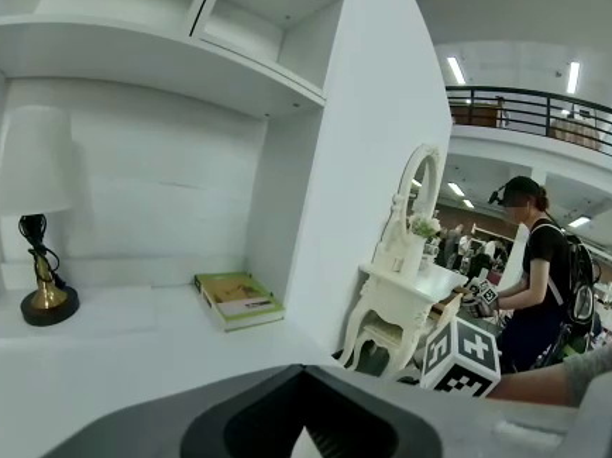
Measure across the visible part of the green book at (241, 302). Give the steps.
Actual span ≈ 18.1 cm
Endpoints: (205, 302), (278, 302)
Apparent span = 278 - 205 = 73 px
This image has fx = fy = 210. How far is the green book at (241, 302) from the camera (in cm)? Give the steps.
Distance from the camera = focal length × actual span / apparent span = 210 × 18.1 / 73 = 52.1 cm
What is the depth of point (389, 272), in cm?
114.0
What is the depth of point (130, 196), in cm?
42.6
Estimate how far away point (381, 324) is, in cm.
123.7
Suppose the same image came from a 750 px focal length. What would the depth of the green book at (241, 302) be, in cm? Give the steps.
Distance from the camera = focal length × actual span / apparent span = 750 × 18.1 / 73 = 186.0 cm
